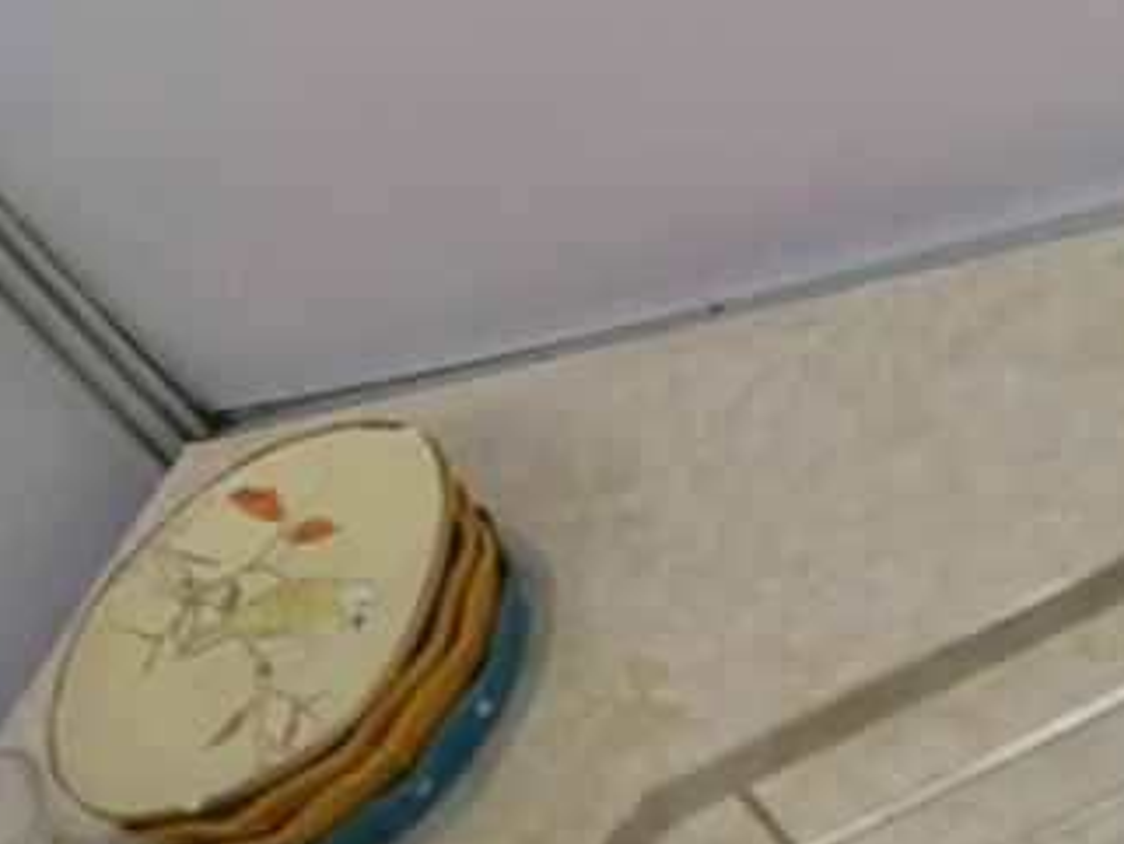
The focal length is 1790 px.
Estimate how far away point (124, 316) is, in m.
1.019
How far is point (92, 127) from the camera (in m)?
0.906
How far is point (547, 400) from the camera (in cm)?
82.9
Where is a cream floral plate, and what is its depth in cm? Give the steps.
Location: (257, 621)
Endpoints: (57, 778), (447, 475)
Span in pixels = sqrt((447 - 57)^2 + (778 - 475)^2) = 494 px
Physical span ≈ 19.7 cm
Distance from the camera = focal length * physical span / span in pixels = 1790 * 19.7 / 494 = 71.4 cm
